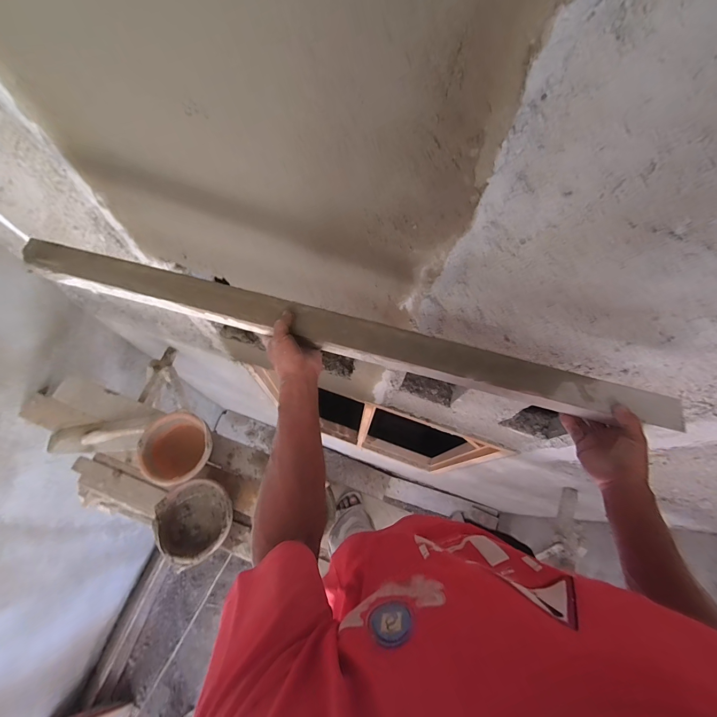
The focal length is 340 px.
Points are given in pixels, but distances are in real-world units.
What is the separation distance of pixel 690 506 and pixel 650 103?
4.864 ft

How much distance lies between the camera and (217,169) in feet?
1.60

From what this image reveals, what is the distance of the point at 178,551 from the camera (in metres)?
1.16

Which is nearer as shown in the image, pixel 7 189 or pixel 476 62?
pixel 476 62

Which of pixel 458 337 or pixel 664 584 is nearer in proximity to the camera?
pixel 664 584

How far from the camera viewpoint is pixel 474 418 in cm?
112.9

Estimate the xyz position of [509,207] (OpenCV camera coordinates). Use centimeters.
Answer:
(17.3, -17.4, 38.8)

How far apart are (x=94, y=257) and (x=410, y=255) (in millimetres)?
527

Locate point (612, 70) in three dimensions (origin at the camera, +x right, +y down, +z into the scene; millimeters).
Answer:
(199, -225, 265)

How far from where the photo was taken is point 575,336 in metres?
0.57

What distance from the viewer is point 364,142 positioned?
368 mm

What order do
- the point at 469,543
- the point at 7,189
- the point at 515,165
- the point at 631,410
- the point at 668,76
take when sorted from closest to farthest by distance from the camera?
the point at 668,76 < the point at 515,165 < the point at 469,543 < the point at 631,410 < the point at 7,189

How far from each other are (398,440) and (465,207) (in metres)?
2.25

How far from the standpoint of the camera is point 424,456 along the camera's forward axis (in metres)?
2.44

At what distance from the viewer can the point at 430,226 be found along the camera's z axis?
0.44 meters

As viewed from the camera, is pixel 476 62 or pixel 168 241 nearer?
pixel 476 62

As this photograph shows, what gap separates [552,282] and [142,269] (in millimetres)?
636

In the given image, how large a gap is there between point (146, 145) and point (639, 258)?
669mm

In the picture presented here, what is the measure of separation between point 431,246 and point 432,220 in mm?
47

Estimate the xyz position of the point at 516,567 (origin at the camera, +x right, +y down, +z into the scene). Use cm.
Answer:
(14.5, 19.1, 31.0)

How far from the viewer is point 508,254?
45.9cm

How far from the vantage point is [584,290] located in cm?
46.8

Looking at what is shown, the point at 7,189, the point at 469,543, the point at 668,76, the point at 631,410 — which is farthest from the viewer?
the point at 7,189
